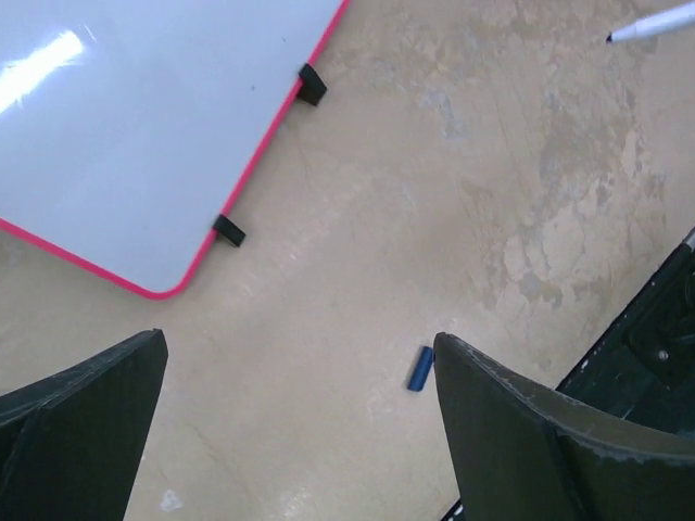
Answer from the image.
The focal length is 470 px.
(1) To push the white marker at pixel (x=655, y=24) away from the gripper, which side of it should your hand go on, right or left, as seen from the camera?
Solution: Left
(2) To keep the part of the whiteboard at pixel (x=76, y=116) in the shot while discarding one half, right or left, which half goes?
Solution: Right
